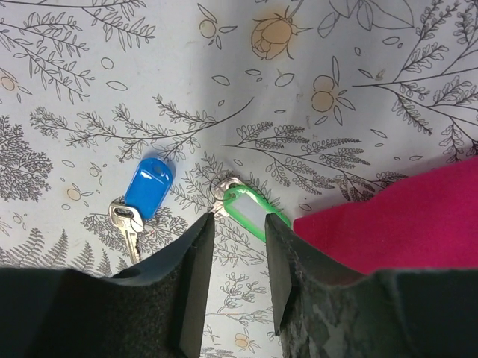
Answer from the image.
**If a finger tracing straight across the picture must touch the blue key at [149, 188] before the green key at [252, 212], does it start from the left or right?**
left

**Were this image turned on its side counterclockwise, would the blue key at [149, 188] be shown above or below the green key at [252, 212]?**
below

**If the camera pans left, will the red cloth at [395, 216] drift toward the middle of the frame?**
no

